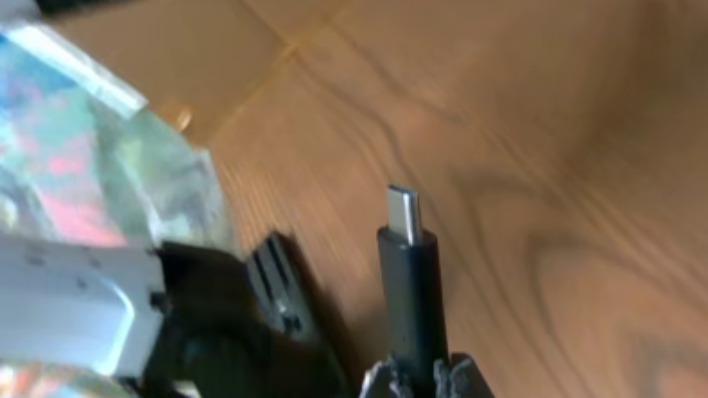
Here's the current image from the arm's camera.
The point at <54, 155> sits 84.0cm from the camera.
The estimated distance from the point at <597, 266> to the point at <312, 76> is 49.9cm.
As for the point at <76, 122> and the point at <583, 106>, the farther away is the point at <76, 122>.
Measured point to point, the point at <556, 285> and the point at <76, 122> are 71.2cm apart.
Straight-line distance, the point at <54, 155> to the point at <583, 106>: 71.6cm.
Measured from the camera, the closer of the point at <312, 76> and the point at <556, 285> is the point at <556, 285>.
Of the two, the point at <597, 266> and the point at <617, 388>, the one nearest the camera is the point at <617, 388>.
